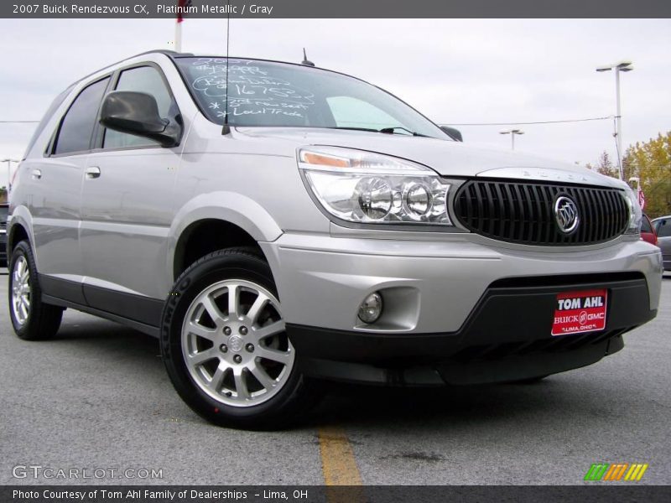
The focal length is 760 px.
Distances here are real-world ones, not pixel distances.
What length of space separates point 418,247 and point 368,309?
0.31 m

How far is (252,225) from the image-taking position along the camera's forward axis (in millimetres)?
3266

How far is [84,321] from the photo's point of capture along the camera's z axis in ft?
23.6

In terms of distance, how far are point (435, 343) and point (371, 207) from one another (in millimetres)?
585

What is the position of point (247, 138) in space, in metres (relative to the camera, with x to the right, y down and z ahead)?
(-0.40, -0.52, 3.52)

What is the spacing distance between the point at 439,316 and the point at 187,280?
1.24 meters

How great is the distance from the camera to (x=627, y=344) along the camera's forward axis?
6.10 meters

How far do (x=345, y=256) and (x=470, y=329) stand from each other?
57 cm

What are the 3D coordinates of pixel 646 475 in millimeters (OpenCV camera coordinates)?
(1157, 836, 2846)

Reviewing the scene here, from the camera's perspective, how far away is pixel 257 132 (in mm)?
3641

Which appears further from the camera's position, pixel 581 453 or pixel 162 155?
pixel 162 155

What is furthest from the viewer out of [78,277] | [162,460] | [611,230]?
[78,277]

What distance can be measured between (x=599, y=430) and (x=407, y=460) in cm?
104

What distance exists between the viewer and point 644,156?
165 ft

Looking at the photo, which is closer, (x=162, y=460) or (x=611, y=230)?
(x=162, y=460)

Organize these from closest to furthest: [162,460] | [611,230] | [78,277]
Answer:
[162,460] → [611,230] → [78,277]

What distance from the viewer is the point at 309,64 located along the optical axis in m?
5.02

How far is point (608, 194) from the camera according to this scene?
3.60m

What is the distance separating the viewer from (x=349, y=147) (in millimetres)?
3178

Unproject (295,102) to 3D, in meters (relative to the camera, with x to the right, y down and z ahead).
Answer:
(-0.22, -0.83, 4.26)

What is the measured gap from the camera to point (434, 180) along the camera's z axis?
10.0ft

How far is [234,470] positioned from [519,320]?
1259mm

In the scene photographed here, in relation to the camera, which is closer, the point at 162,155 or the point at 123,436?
the point at 123,436
